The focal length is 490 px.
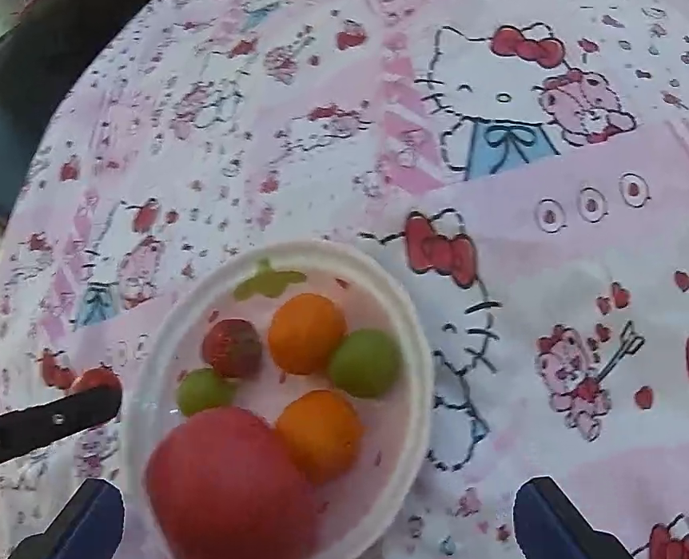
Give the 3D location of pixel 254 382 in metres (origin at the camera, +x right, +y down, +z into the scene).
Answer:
(-0.054, 0.061, 0.286)

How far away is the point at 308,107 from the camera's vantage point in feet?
1.188

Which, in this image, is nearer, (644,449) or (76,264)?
(644,449)

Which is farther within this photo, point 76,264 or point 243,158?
point 76,264

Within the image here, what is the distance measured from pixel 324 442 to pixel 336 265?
0.330 ft

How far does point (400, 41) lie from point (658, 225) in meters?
0.231

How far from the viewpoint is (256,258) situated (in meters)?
0.300

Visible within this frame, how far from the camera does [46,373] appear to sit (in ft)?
1.188

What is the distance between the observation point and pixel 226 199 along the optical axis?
0.355m

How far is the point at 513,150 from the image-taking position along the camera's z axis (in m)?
0.246

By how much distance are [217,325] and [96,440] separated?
14.9 centimetres

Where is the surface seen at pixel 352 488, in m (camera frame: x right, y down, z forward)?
(0.004, 0.101, 0.224)

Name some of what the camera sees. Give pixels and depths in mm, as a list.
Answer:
- pink cartoon-print bedsheet (616,150): 215 mm
- round white plastic bowl (421,373): 216 mm

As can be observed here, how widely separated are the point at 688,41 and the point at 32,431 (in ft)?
1.299

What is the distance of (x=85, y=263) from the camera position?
0.408 meters

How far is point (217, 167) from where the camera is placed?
37.9 centimetres

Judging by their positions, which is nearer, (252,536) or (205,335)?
(252,536)

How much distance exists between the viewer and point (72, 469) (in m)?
0.307
